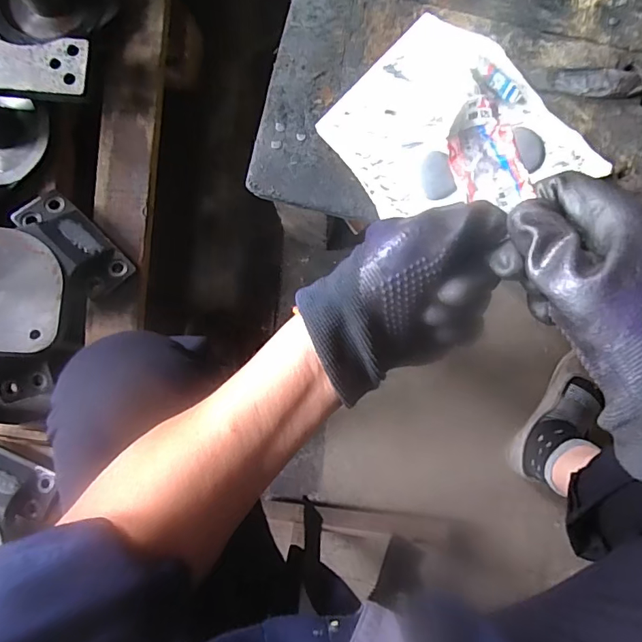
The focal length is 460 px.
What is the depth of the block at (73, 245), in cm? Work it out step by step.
Edges: (30, 200), (119, 286)
Actual span ≈ 13.7 cm
Apparent span = √((119 − 30)² + (286 − 200)²) = 124 px
Distance = focal length × actual span / apparent span = 460 × 13.7 / 124 = 50.8 cm
